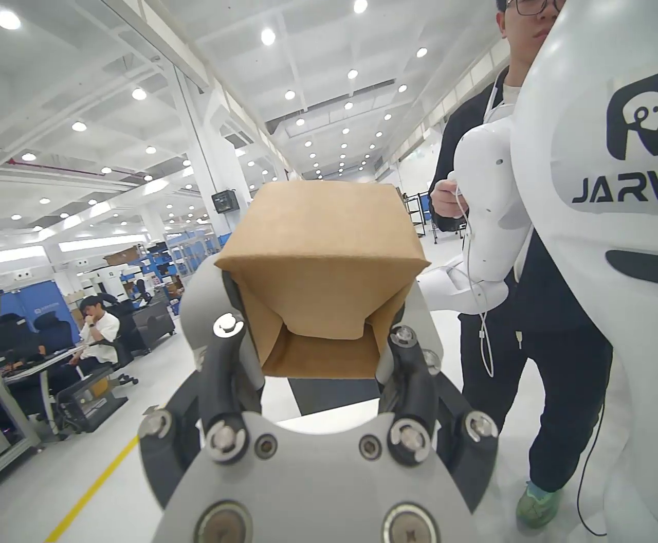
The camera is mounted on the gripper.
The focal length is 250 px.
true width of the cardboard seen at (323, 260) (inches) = 2.9
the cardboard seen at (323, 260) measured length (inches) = 4.1
